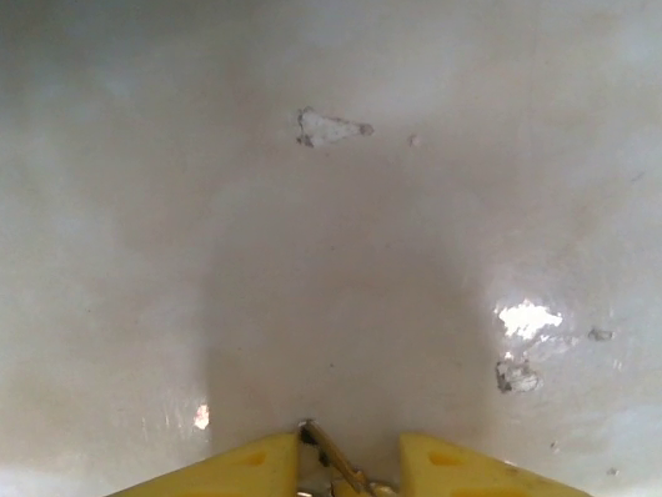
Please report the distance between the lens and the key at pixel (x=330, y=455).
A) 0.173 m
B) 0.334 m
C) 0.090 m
C)
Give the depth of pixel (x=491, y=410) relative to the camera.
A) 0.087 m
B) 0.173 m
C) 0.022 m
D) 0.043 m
A)
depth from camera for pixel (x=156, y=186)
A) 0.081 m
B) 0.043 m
A)
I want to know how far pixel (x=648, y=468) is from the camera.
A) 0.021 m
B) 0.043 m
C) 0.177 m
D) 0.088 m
D)
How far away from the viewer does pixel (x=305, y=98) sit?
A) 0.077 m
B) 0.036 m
A)
